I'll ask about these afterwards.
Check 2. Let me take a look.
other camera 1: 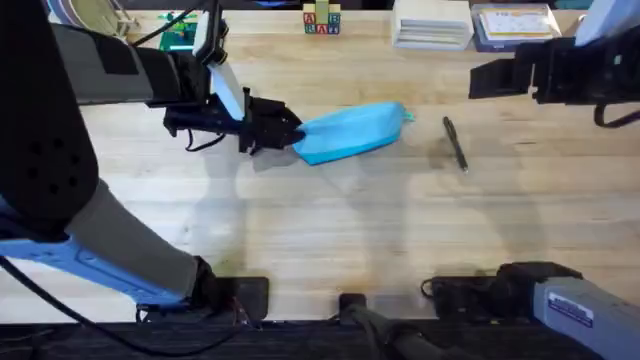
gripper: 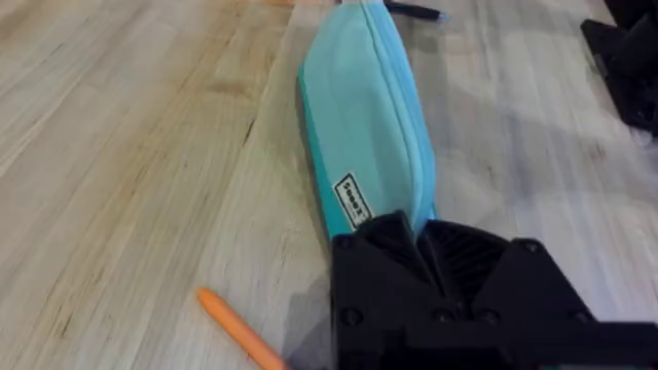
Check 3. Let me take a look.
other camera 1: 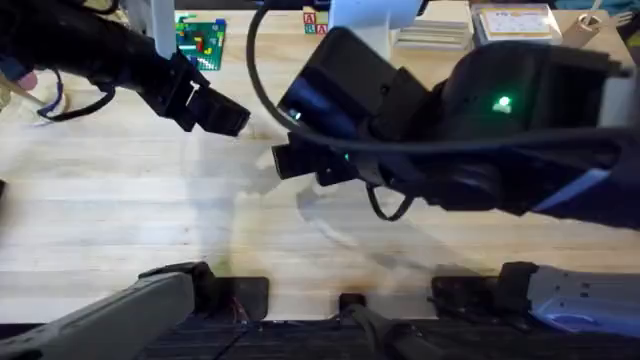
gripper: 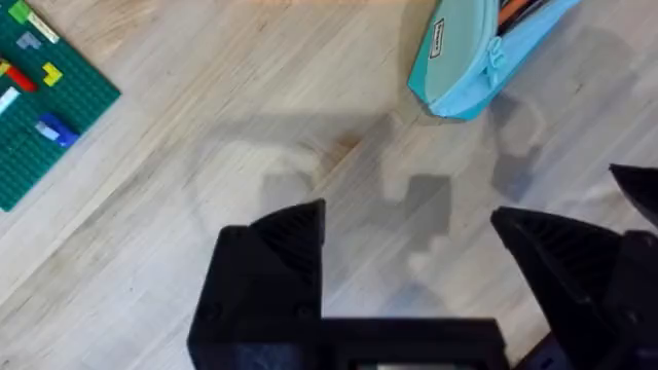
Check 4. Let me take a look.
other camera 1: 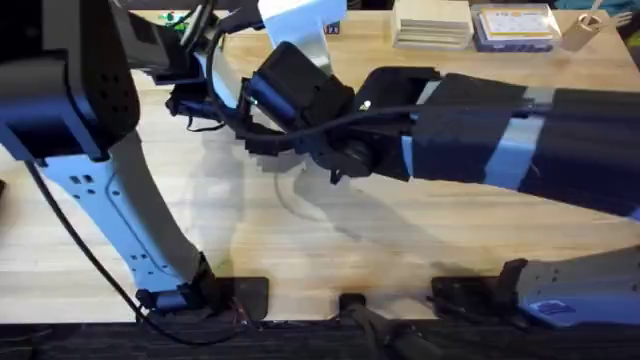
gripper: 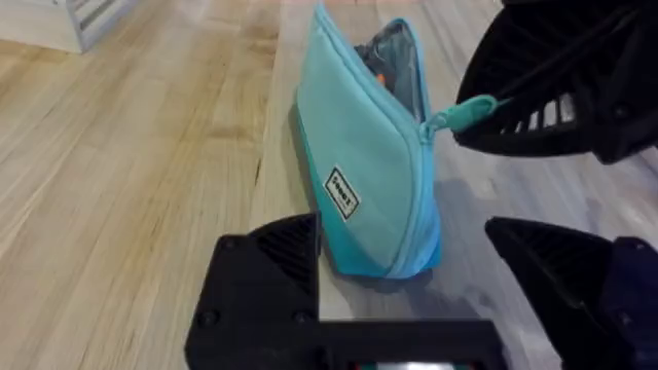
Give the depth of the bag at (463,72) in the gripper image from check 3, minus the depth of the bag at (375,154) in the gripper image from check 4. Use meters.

0.082 m

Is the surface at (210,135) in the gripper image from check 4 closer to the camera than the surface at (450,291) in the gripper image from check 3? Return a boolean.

true

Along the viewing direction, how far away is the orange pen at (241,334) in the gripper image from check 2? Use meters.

about 0.212 m

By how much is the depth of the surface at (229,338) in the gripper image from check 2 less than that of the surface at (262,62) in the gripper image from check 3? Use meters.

0.153 m

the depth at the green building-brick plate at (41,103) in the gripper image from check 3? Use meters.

about 0.357 m

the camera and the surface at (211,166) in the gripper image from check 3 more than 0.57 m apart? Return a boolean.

false

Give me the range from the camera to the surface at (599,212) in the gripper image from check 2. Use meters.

about 0.331 m

